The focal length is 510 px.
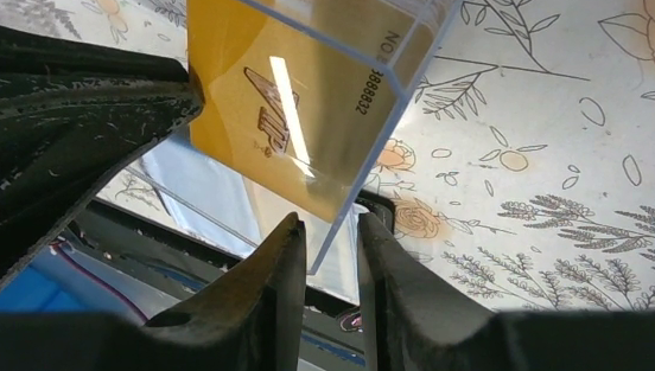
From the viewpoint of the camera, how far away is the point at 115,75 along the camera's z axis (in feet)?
0.413

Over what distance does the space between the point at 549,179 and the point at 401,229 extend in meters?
0.080

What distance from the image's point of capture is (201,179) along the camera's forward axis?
0.280 m

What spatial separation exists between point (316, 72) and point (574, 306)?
0.550ft

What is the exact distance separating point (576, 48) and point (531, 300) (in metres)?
0.135

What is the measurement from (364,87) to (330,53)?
0.034 ft

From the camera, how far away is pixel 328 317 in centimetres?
36.5

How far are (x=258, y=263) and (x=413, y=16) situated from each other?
56 mm

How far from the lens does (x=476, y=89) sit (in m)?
0.156

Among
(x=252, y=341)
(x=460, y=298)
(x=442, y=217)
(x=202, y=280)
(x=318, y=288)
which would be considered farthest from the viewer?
(x=202, y=280)

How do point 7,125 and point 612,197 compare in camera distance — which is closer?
point 7,125

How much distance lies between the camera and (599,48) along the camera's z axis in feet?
0.416

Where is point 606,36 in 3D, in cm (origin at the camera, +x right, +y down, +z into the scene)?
(6.9, -3.7, 12.4)

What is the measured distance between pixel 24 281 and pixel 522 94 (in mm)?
887

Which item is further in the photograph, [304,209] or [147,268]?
[147,268]

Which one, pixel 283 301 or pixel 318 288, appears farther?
pixel 318 288

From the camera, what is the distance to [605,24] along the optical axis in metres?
0.122

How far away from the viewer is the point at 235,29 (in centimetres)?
11.5

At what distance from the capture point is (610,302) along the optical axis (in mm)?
204

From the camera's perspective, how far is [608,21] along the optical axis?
0.121 meters

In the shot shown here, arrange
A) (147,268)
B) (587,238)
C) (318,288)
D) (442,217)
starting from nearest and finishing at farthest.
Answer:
(587,238)
(442,217)
(318,288)
(147,268)

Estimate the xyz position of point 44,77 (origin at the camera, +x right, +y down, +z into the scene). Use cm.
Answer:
(-6.2, -2.4, 11.0)

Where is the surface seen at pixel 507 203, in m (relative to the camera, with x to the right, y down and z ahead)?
(0.066, 0.006, 0.189)
